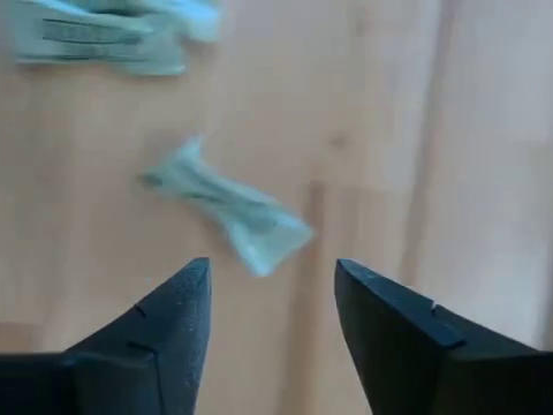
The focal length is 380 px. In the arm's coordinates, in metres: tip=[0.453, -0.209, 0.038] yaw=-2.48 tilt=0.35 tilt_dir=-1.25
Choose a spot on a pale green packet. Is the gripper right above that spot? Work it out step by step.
Pale green packet: at (267, 232)
Spot straight below the gripper: (257, 252)
Error right in the image ≈ 0.004 m
Error up in the image ≈ 0.008 m
Image right, in the arm's axes = (cos(yaw), sin(yaw)) = (cos(-2.48), sin(-2.48)) = (-0.789, -0.614)
Image up, in the arm's axes = (-sin(yaw), cos(yaw)) = (0.614, -0.789)
Move = error right × image right + error up × image up = 0.004 × (-0.789, -0.614) + 0.008 × (0.614, -0.789) = (0.002, -0.009) m
Goal = tip + move = (0.453, -0.209) + (0.002, -0.009) = (0.455, -0.218) m
Distance to move = √(0.002² + (-0.009)²) = 0.009 m
Lined up (within 0.02 m)? 0.009 < 0.02, so yes
